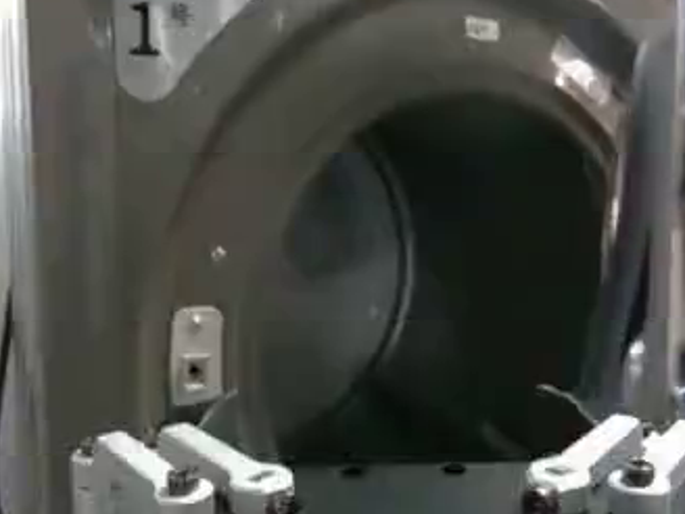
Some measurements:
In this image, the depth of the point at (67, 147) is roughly 16.4 in.
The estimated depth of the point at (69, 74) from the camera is 16.1 in.
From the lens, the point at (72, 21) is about 16.0 in away.
